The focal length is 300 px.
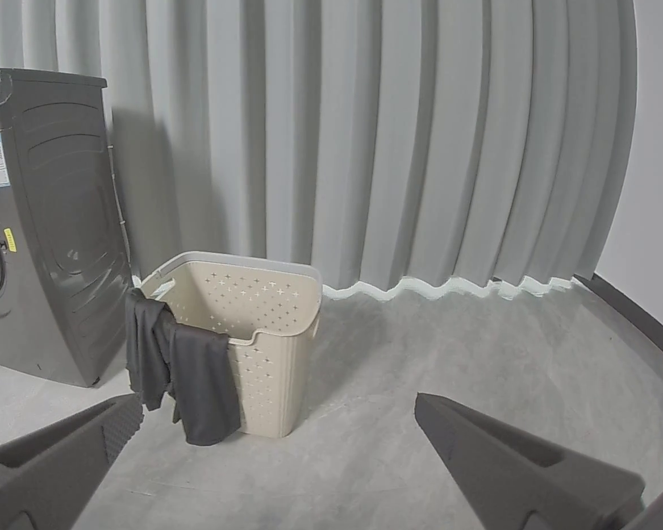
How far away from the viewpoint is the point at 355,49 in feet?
2.703

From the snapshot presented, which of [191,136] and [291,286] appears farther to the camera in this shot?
[191,136]

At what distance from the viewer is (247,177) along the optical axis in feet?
3.195

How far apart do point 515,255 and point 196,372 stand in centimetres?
136.9

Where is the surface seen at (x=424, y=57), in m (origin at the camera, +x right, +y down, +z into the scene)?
(0.342, -0.688, 0.859)

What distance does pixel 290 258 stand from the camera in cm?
113.5

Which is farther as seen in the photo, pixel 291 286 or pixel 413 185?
pixel 413 185

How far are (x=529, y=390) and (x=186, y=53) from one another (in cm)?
155.0

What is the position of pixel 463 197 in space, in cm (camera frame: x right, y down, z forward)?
(52.2, -25.4, 111.8)

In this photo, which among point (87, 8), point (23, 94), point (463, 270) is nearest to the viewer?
point (23, 94)

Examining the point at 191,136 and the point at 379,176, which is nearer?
the point at 191,136

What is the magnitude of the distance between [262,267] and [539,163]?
3.813 ft

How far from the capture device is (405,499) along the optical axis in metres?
0.544

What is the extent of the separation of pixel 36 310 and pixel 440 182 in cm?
135.9

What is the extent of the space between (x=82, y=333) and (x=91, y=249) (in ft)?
0.785

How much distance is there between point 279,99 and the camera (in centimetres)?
88.7

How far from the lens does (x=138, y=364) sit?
490mm

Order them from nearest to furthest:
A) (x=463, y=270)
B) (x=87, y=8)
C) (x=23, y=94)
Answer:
(x=23, y=94), (x=87, y=8), (x=463, y=270)

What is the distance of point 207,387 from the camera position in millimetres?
510

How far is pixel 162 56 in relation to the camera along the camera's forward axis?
0.729 meters

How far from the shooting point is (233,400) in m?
0.557

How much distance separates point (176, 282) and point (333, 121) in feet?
2.403

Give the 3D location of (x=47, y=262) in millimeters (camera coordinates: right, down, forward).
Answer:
(-636, 3, 475)
